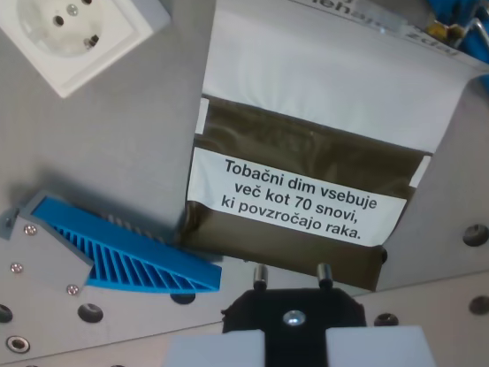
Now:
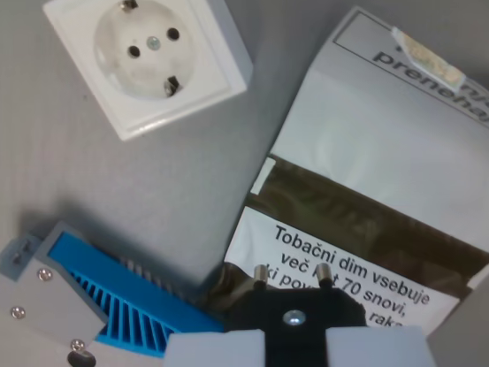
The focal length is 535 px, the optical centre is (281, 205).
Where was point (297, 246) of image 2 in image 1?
[247, 174]
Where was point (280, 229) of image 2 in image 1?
[229, 162]
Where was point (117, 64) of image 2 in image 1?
[46, 33]
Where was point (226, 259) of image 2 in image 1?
[189, 198]
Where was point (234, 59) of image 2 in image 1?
[137, 8]
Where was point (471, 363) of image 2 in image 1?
[436, 261]
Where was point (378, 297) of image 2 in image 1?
[329, 209]
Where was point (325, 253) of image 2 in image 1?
[274, 177]
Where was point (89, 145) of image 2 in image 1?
[51, 116]
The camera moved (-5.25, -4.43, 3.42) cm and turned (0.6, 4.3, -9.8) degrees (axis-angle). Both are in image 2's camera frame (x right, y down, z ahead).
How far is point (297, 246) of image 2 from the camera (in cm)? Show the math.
In image 1: (247, 174)
Lens distortion: small
With the camera's turn undone = (247, 174) rotated by (-0.6, -4.3, 9.8) degrees = (212, 171)
Shift in x = 212 - 297 = -85 px
Pixels from centre = 212 - 281 = -69 px
Depth = (focal length · move right - pixels from centre · move ahead) / shift = (535 · (-5.25) - (-69) · 3.42) / (-85) = (-2808.75 - (-235.98)) / (-85) = -2572.77 / (-85) = 30.3 cm
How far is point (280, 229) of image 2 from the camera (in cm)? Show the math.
In image 1: (229, 162)
Lens distortion: small
With the camera's turn undone = (229, 162) rotated by (-0.6, -4.3, 9.8) degrees = (196, 155)
Shift in x = 196 - 280 = -84 px
Pixels from centre = 196 - 281 = -85 px
Depth = (focal length · move right - pixels from centre · move ahead) / shift = (535 · (-5.25) - (-85) · 3.42) / (-84) = (-2808.75 - (-290.7)) / (-84) = -2518.05 / (-84) = 30.0 cm
